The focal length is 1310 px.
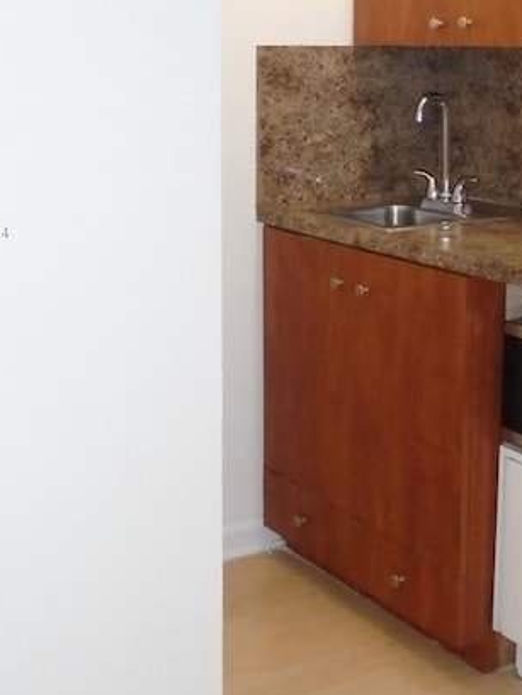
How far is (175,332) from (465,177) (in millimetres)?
1601

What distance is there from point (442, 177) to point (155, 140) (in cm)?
151

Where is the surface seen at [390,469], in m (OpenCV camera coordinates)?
(0.29, 0.27, 2.95)

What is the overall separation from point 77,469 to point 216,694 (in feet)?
1.65

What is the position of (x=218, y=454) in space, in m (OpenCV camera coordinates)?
(-0.07, 0.18, 2.23)

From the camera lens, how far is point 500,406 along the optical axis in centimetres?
271

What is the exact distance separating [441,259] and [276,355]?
78 centimetres

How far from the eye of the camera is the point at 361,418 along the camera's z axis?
9.93ft

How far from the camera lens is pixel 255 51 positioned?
3236 millimetres

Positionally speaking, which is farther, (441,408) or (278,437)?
(278,437)

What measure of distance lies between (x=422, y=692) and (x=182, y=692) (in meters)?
0.67

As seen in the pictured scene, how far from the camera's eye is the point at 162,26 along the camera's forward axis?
2031 mm

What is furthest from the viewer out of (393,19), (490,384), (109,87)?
(393,19)

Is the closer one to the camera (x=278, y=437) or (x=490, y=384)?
(x=490, y=384)

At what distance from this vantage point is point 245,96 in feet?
10.7

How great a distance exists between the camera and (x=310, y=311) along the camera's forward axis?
125 inches

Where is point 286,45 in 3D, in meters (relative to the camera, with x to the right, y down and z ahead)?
(0.06, -0.77, 3.27)

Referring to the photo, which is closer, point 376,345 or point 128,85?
point 128,85

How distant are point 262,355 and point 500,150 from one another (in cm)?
83

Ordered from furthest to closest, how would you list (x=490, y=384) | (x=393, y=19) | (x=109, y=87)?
1. (x=393, y=19)
2. (x=490, y=384)
3. (x=109, y=87)

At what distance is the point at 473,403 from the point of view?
268cm

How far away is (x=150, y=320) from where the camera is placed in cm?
213

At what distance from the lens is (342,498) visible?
314 centimetres
